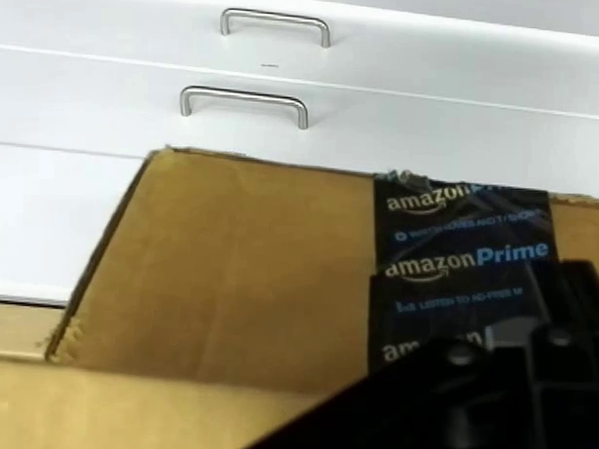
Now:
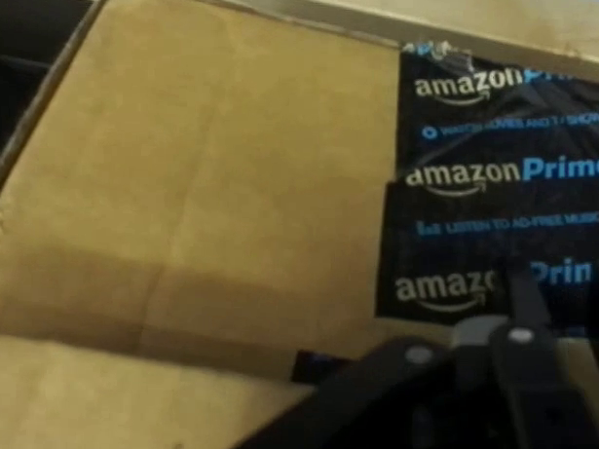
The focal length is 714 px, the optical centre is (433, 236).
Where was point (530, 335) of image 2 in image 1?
on the gripper
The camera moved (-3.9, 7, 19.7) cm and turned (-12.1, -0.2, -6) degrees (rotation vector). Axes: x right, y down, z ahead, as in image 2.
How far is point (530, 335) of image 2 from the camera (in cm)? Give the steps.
Same point in image 1: it moves with the camera, so can't triangulate
Depth ≈ 12.7 cm
